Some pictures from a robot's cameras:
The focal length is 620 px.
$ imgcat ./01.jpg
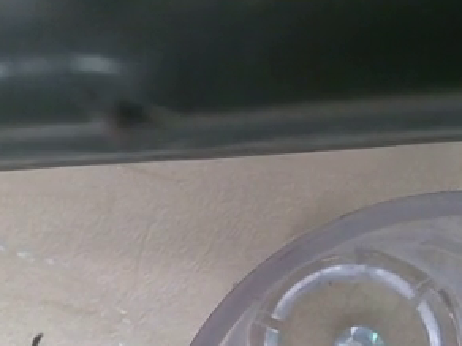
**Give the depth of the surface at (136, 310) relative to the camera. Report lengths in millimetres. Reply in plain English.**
Looks like 176 mm.

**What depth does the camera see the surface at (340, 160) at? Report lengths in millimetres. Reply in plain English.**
173 mm from the camera.

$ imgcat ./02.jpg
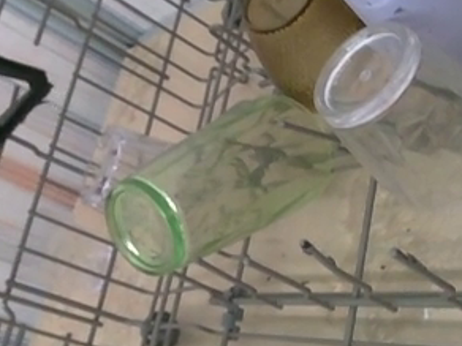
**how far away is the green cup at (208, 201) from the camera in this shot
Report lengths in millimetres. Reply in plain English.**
Looks like 354 mm.

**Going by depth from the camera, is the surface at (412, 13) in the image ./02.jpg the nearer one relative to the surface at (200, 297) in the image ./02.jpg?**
Yes.

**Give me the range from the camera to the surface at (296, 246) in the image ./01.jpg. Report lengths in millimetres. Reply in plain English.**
It's about 171 mm away.

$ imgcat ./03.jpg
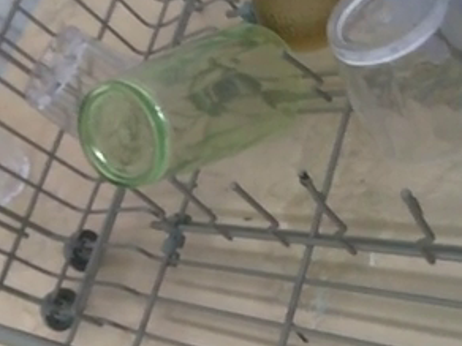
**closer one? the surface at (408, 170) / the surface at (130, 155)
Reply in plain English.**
The surface at (130, 155), it seems.

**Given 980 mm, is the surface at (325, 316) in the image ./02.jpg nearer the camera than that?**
Yes.

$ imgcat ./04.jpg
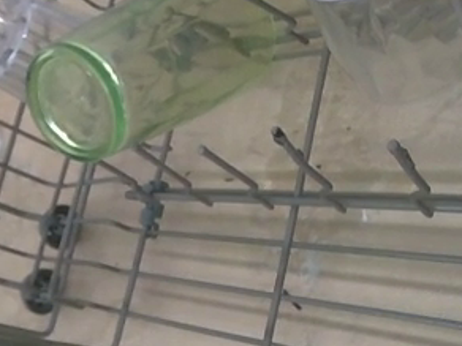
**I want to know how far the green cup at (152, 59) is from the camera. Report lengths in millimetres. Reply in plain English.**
The camera is 304 mm from the green cup at (152, 59).

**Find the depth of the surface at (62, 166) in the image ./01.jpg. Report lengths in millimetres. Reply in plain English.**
The camera is 180 mm from the surface at (62, 166) in the image ./01.jpg.

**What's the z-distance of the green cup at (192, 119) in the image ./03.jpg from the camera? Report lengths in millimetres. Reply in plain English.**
It's roughly 341 mm from the lens.

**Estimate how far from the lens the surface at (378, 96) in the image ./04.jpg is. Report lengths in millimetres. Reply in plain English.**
Estimated at 321 mm.

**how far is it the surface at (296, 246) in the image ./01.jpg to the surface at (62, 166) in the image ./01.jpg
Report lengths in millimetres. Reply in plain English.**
Approximately 71 mm.

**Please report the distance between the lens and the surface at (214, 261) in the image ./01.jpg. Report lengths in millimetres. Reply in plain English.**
Close to 175 mm.

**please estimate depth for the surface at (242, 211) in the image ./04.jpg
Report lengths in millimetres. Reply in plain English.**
It's about 405 mm away.

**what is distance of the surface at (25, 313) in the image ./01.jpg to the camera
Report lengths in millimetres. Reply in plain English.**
Its depth is about 178 mm.

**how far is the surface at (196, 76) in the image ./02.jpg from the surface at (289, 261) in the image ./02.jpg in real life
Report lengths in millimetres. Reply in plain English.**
Looks like 309 mm.

